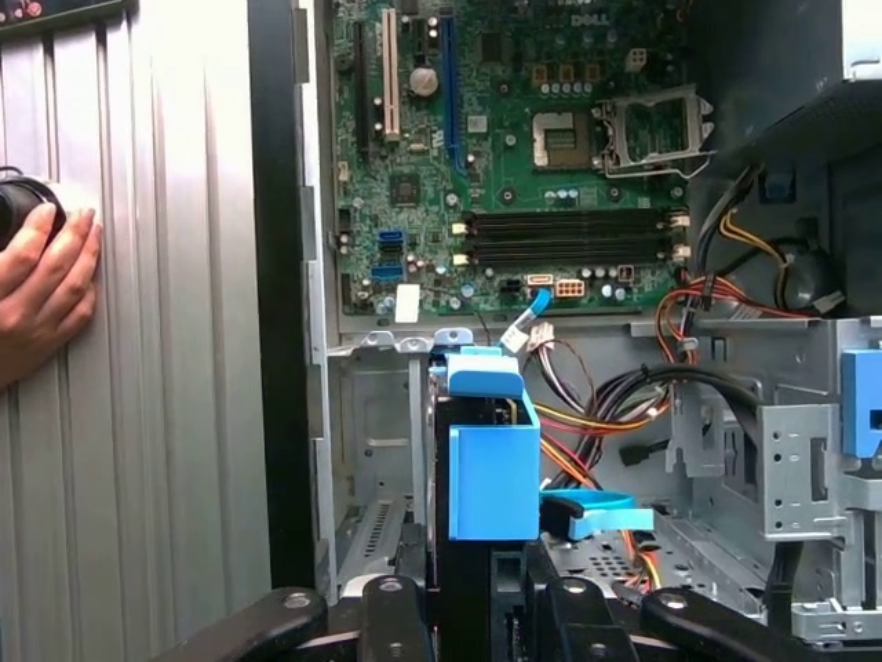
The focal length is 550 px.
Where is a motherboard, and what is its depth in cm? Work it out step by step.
Pixel: (518, 138)
Edge pixels: (336, 157), (699, 157)
Size in the image = 699 − 336 = 363 px
Actual size ≈ 24.7 cm
Distance from the camera = focal length × actual size / size in the image = 550 × 24.7 / 363 = 37.4 cm
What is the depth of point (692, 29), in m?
0.371
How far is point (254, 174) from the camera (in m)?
0.228
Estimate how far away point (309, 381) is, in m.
0.233
